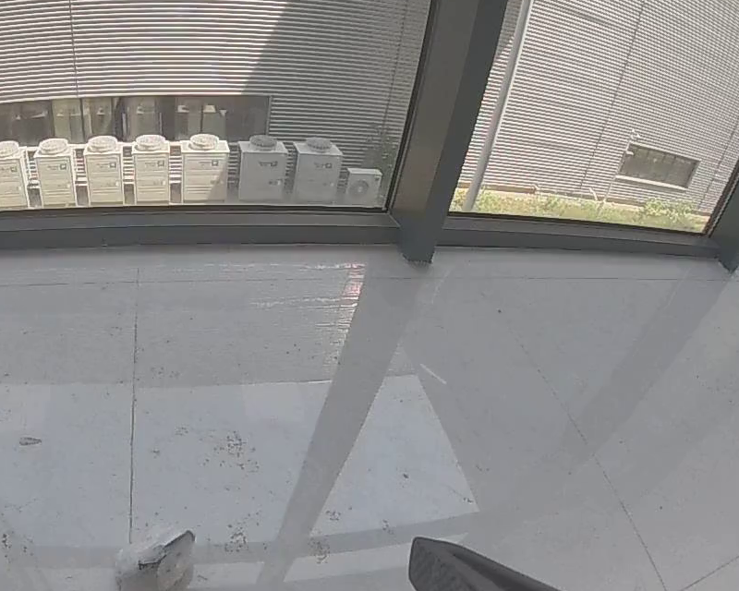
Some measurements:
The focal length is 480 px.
How far does the camera sit from the surface at (304, 336)?
1: 1.825 m
2: 0.462 m
3: 0.233 m
4: 0.918 m
=> 4
How much distance separates the camera from the surface at (2, 361)?
1: 0.933 m
2: 0.653 m
=> 2
Give me the range from the camera to the surface at (440, 316).
1: 0.547 m
2: 1.083 m
3: 0.276 m
=> 2
Distance of the surface at (539, 350) from camera < 2 m?
1: No
2: Yes
=> 2
How far from the surface at (2, 361) is the surface at (447, 409)?
1: 0.800 m
2: 1.524 m
=> 1
Is it more than 2 m from the camera to the surface at (447, 409)?
1: Yes
2: No
=> 2
Now find how far the surface at (440, 316) is from the surface at (405, 464).
1: 0.406 m
2: 0.195 m
=> 1
